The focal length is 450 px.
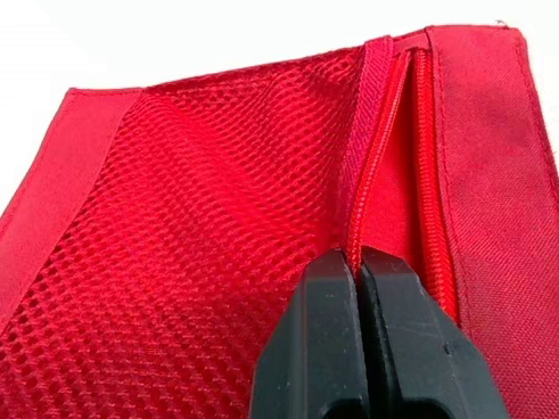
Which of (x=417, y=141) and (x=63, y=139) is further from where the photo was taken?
(x=63, y=139)

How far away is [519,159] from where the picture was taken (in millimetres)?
120

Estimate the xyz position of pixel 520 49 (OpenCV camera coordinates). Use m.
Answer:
(0.083, -0.055, 0.148)

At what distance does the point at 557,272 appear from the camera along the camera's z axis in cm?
10.0

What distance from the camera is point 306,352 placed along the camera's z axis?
0.060m

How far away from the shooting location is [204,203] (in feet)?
0.453

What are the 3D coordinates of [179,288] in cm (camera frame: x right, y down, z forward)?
(-2.7, 2.2, 12.2)

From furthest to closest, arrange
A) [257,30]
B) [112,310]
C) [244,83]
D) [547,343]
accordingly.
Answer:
[257,30] > [244,83] > [112,310] > [547,343]

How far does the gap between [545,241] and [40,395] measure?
132 millimetres

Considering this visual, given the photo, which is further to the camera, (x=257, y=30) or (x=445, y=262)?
(x=257, y=30)

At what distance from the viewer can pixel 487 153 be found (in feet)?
0.393

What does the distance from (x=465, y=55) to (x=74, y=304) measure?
5.57 inches

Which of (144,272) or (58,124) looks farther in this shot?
(58,124)

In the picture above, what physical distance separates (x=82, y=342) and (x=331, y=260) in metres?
0.076

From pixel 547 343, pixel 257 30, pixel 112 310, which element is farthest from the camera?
pixel 257 30

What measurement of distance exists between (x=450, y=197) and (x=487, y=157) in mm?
20

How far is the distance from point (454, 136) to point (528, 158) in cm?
2.2

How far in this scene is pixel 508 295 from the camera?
9.6cm

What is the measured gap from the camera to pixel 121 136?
18.1cm

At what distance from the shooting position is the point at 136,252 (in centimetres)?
13.7

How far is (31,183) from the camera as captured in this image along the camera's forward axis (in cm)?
17.8

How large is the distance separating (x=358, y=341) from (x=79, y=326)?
90 mm

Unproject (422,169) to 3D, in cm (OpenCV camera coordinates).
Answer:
(3.8, -1.0, 11.5)
